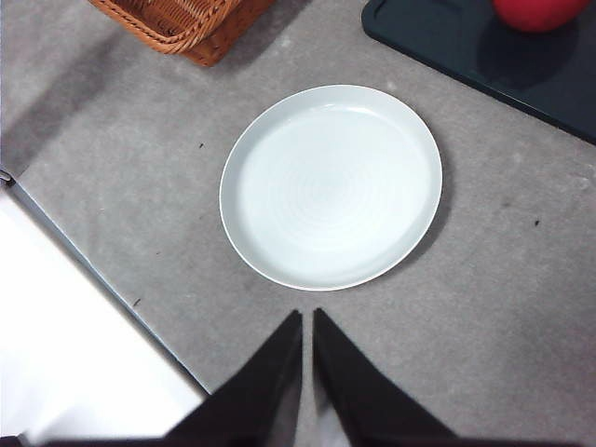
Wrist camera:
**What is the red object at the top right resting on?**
The red object is on a dark, flat tray-like surface.

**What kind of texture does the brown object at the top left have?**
Woven, like wicker

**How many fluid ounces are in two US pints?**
Two US pints equal 32 US fluid ounces.

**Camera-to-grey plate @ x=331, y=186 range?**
35.8cm

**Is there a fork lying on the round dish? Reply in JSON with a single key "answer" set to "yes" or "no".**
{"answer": "no"}

